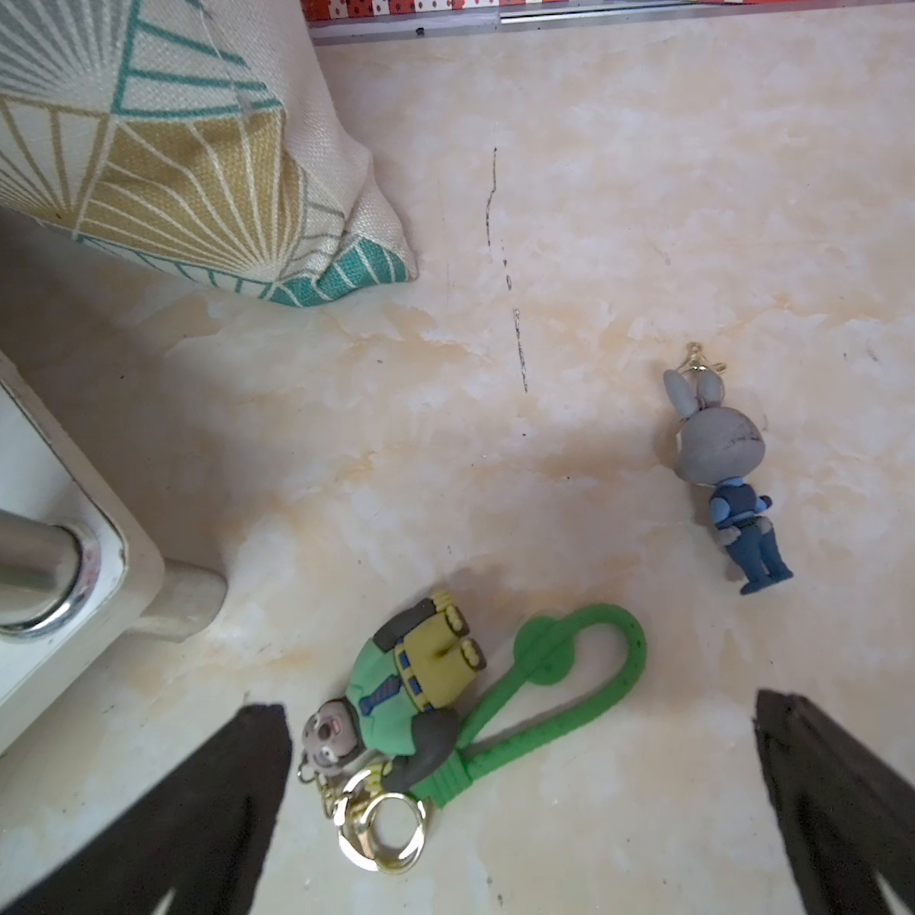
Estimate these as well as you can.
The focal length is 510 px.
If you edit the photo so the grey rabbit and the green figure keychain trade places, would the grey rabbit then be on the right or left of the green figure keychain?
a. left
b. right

a

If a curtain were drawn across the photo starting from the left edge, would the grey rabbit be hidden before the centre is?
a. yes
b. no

b

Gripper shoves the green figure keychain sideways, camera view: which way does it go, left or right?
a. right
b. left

b

